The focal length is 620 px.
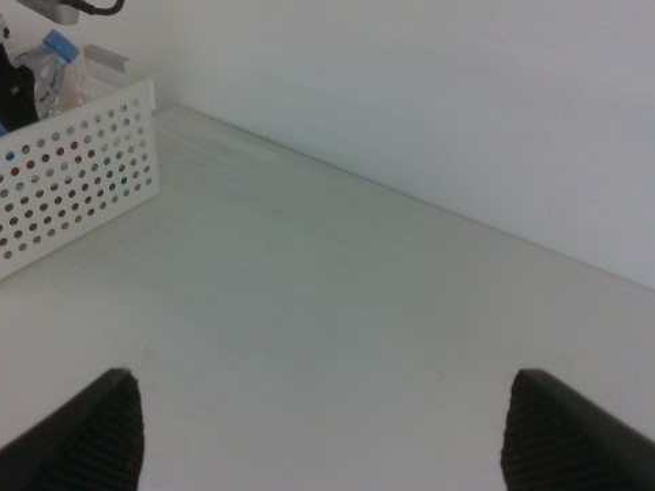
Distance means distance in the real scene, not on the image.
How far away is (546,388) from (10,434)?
46.7cm

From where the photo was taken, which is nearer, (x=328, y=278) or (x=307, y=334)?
(x=307, y=334)

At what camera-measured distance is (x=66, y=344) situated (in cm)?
53.5

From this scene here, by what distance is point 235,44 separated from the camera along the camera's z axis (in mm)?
762

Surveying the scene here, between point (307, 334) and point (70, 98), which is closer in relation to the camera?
point (307, 334)

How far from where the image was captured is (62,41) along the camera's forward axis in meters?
0.601

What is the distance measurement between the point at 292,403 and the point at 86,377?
17.5 cm

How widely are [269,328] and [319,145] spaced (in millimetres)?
295

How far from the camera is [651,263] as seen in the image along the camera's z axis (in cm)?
59.1

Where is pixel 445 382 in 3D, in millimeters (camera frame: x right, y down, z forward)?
(95, 111, 508)

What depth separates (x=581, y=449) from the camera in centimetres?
9.2

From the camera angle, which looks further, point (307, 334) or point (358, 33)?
point (358, 33)

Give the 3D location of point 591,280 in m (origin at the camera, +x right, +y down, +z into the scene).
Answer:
(0.252, 0.033, 0.609)

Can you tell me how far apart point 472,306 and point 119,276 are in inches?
13.48

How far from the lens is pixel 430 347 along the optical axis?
539mm

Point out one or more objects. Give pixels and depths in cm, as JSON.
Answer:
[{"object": "bottle", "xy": [48, 67], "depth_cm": 59.0}, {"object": "tabletop", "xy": [333, 314], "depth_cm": 56.9}, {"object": "dustbin", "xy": [36, 191], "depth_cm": 56.9}]

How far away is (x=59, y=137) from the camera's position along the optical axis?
0.561 metres

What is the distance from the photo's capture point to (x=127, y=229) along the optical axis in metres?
0.664
